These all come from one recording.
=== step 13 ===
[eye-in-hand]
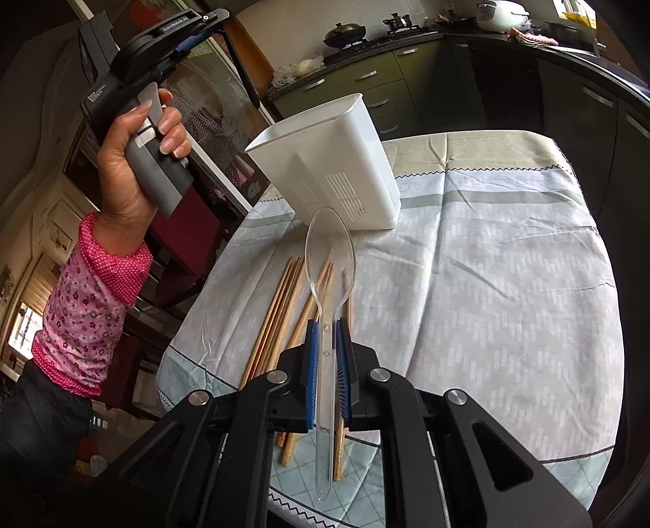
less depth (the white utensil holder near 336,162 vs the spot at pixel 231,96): white utensil holder near 336,162
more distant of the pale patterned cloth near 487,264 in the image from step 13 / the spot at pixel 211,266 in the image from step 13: spot at pixel 211,266 in the image from step 13
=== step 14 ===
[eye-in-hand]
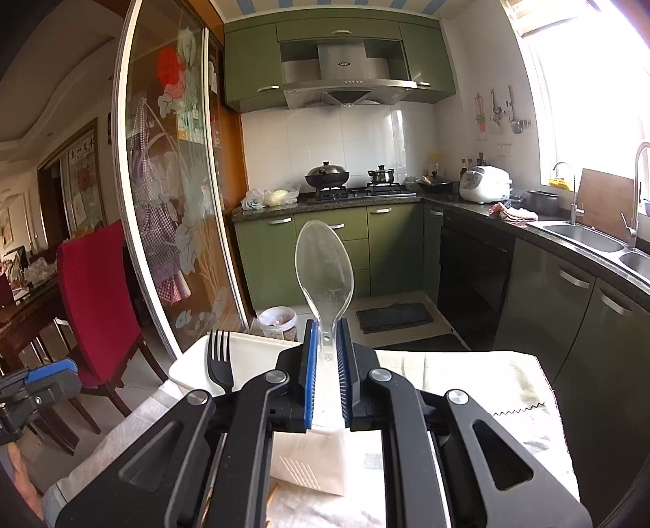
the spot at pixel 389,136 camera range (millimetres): 1888
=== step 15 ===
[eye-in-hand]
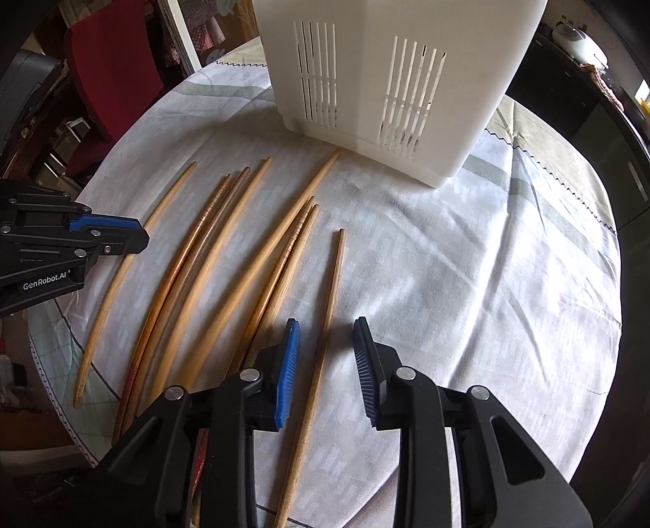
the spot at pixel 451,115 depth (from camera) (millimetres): 95
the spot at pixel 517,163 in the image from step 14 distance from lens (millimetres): 1103
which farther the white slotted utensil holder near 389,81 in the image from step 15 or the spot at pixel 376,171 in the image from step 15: spot at pixel 376,171 in the image from step 15
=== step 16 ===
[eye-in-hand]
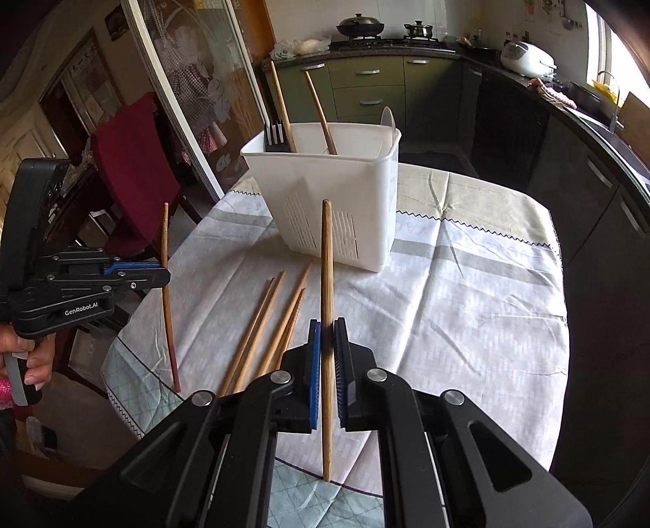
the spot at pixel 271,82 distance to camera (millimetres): 1265
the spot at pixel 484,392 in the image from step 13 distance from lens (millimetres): 152
